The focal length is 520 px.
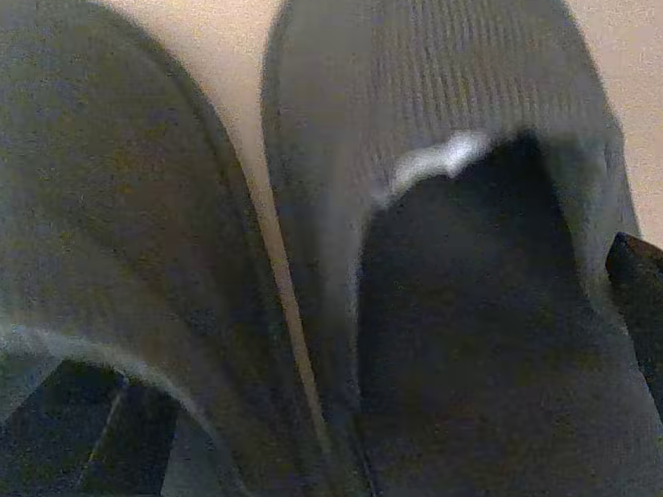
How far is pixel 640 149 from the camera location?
0.17 meters

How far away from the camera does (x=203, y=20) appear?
7.05 inches

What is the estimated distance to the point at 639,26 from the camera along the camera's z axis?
0.617 ft

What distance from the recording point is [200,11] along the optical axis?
0.18 metres

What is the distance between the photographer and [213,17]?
180 mm

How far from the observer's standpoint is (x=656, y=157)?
0.17 m

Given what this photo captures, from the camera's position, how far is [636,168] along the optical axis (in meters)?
0.17
